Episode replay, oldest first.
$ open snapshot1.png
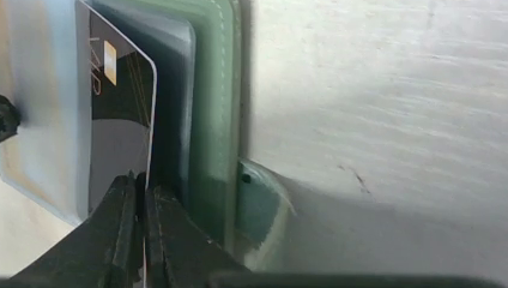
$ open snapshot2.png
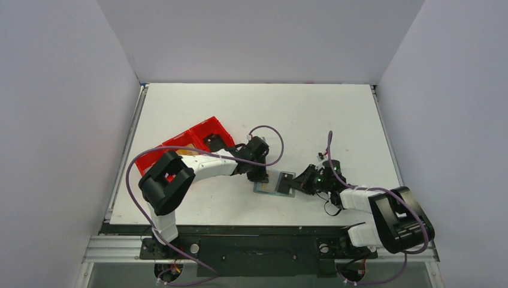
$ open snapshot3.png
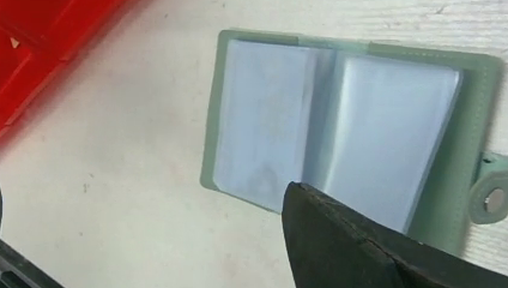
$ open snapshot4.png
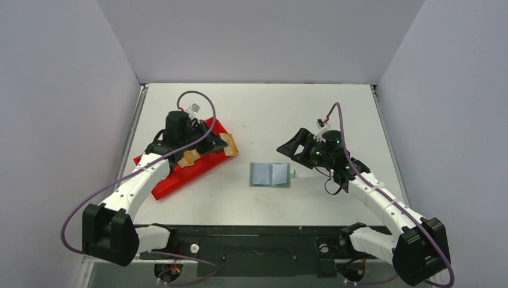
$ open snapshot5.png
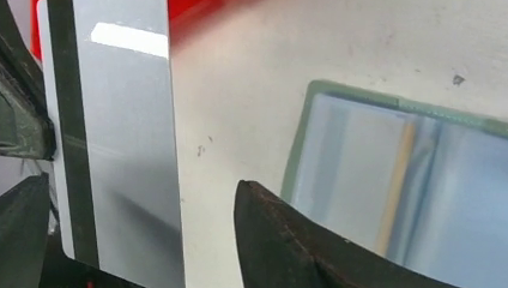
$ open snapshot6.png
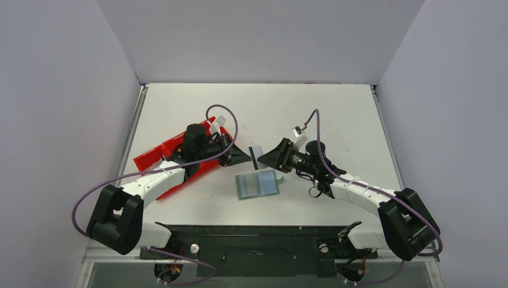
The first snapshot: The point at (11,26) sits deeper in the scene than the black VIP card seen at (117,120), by 28 millimeters.
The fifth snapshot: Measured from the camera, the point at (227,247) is 366 millimeters away.
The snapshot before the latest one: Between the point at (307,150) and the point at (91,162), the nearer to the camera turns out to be the point at (91,162).
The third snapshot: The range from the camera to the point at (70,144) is 463 millimeters.
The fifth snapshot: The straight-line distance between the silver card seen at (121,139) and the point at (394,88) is 168 millimeters.
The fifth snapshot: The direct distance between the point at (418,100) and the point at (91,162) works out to 168 millimeters.
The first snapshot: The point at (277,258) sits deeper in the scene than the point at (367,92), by 32 millimeters.
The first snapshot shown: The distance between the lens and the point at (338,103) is 111 millimeters.
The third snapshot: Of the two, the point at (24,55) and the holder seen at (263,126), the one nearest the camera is the holder seen at (263,126).
